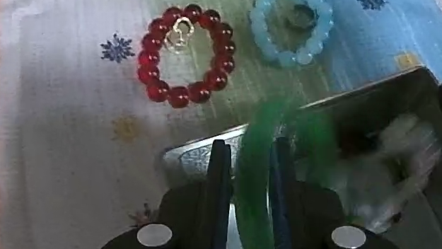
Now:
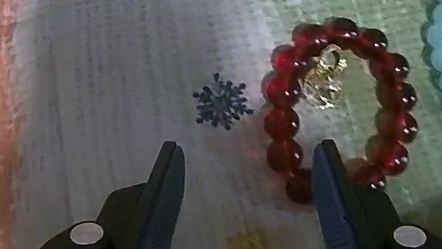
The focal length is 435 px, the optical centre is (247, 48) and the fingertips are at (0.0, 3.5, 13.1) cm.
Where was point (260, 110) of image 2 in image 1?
[139, 54]
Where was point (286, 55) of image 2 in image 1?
[156, 24]
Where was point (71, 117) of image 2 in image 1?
[28, 58]
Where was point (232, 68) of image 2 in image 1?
[124, 32]
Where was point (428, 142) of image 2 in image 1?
[244, 74]
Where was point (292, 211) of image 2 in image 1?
[152, 107]
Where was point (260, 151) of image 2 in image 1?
[136, 75]
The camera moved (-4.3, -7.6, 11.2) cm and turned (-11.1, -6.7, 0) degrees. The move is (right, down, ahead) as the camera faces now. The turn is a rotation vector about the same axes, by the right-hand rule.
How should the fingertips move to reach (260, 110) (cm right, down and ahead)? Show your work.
Match in image 1: (139, 54)
Lens distortion: small
Corrected for the turn = (139, 54) rotated by (11.1, 6.7, 0) degrees = (191, -30)
Shift in y = -30 - 110 = -140 px
Pixels from centre = -30 - 48 = -78 px
Depth = (focal length * move down - pixels from centre * move ahead) / shift = (435 * (-7.6) - (-78) * 11.2) / (-140) = (-3306 - (-873.6)) / (-140) = -2432.4 / (-140) = 17.4 cm
Right of the camera = (x - centre x) * depth / focal length = (260 - 247) * 17.4 / 435 = 0.5 cm
Down from the camera = (y - centre y) * depth / focal length = (110 - 48) * 17.4 / 435 = 2.5 cm
From the fingertips = (right, down, depth) - fingertips = (0.5, 2.5, 17.4) - (0.0, 3.5, 13.1) = (0.5, -1.0, 4.3) cm
If I closed now, would that point be between the fingertips? no
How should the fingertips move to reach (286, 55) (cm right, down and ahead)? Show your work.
Match in image 1: (156, 24)
Lens distortion: small
Corrected for the turn = (156, 24) rotated by (11.1, 6.7, 0) degrees = (206, -61)
Shift in y = -61 - 55 = -116 px
Pixels from centre = -61 - 48 = -109 px
Depth = (focal length * move down - pixels from centre * move ahead) / shift = (435 * (-7.6) - (-109) * 11.2) / (-116) = (-3306 - (-1220.8)) / (-116) = -2085.2 / (-116) = 18.0 cm
Right of the camera = (x - centre x) * depth / focal length = (286 - 247) * 18.0 / 435 = 1.6 cm
Down from the camera = (y - centre y) * depth / focal length = (55 - 48) * 18.0 / 435 = 0.3 cm
From the fingertips = (right, down, depth) - fingertips = (1.6, 0.3, 18.0) - (0.0, 3.5, 13.1) = (1.6, -3.2, 4.9) cm
If I closed now, would that point be between the fingertips? no
